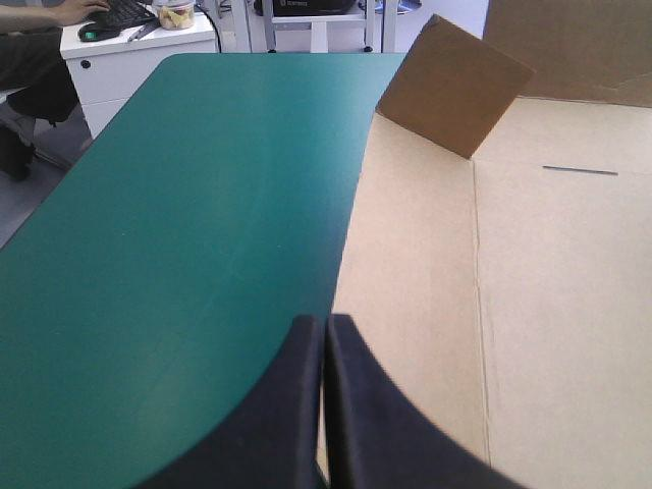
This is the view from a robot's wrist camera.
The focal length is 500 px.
- Point [31, 154] is how far from point [160, 283]? Report lengths in m.
- Straight line: 1.838 m.
- Please verify whether the lens is less than 0.2 m from point [87, 256]. Write 1 for yes and 0 for no.
- 0
- When you look at this photo, can you tell me which of the two, point [112, 324] or point [443, 453], is positioned farther away from the camera that took it?
- That would be point [112, 324].
- Pick the farther one: point [160, 283] or point [31, 154].
- Probably point [31, 154].
- So which is further, point [77, 230] or point [24, 54]?
- Point [24, 54] is further.
